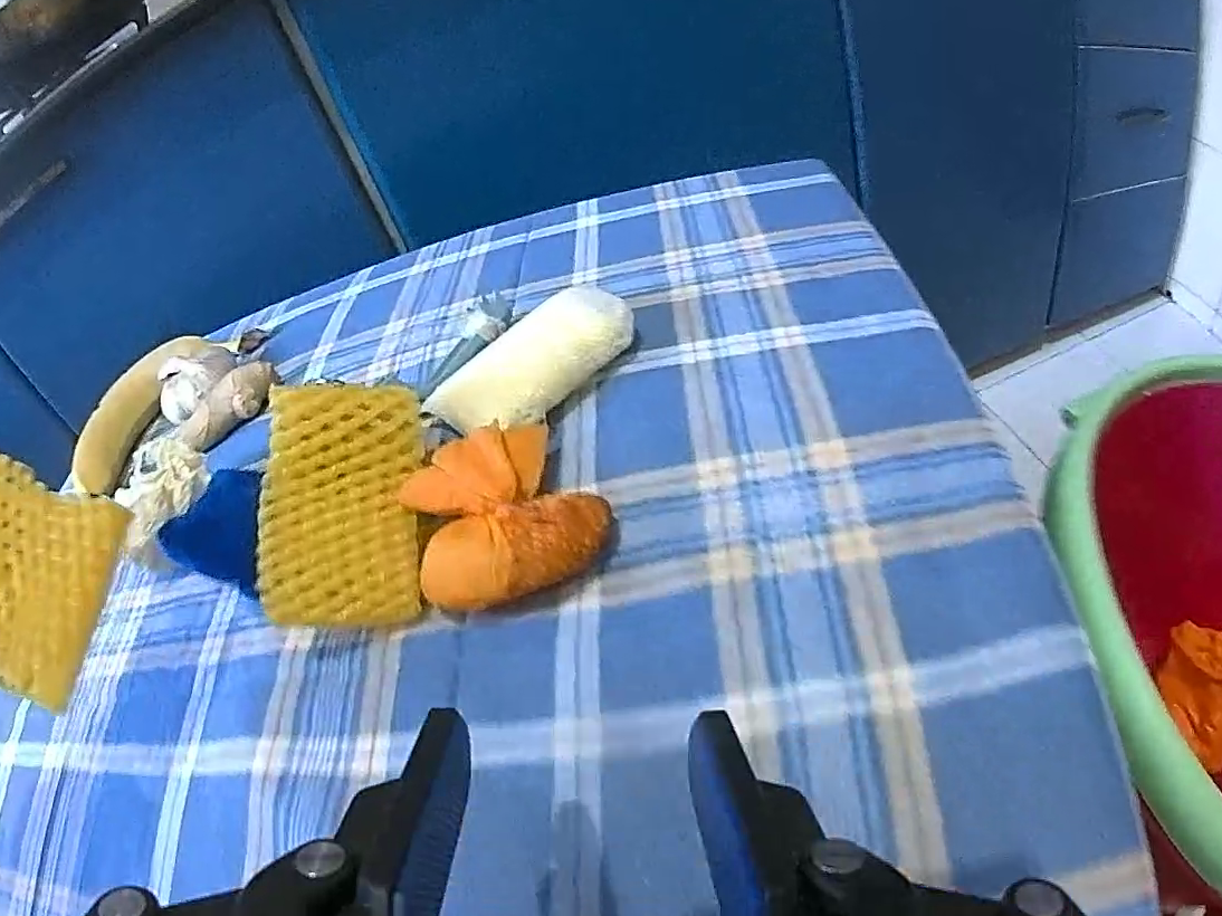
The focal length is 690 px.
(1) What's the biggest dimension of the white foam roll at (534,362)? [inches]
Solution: 3.4 in
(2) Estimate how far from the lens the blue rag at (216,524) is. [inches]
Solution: 8.7 in
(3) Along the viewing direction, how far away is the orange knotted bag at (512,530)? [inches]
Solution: 8.1 in
